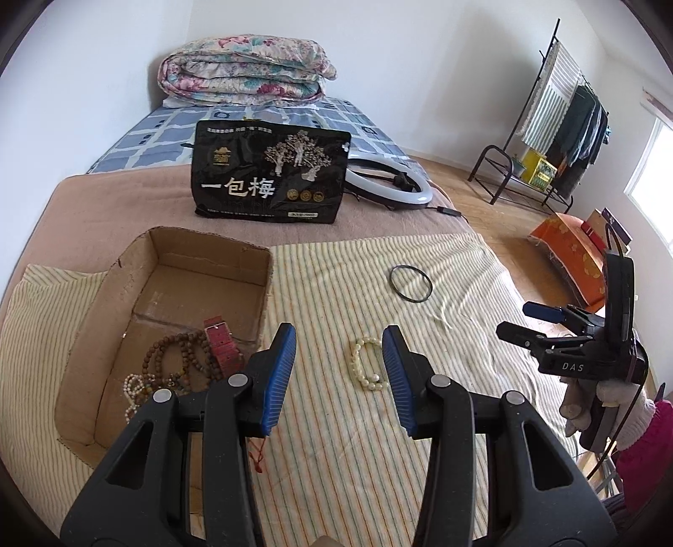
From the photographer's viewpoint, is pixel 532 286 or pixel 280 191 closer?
pixel 280 191

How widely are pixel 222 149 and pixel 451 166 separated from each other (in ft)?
6.831

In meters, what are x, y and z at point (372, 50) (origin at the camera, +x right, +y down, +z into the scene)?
(0.211, -1.304, 1.167)

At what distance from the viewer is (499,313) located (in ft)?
1.255

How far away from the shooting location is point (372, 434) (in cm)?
21.8

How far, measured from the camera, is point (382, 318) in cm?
31.8

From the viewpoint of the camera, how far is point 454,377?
0.283 metres

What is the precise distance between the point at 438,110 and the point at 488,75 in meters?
0.563

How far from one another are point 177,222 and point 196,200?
0.046m

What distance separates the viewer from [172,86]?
0.680m

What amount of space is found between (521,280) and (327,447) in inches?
50.61

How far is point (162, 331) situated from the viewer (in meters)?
0.226

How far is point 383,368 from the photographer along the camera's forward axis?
0.274 m

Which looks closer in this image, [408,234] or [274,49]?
[408,234]

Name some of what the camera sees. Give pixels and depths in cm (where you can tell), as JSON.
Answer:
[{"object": "pearl bracelet", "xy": [364, 364]}, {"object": "cardboard box", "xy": [210, 248], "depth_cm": 27.0}, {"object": "red strap", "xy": [221, 346], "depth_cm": 18.8}]

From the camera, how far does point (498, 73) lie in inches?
50.85

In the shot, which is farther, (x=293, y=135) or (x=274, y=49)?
(x=274, y=49)

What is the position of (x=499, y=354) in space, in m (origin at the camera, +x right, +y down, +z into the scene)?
(0.247, 0.136, 0.323)
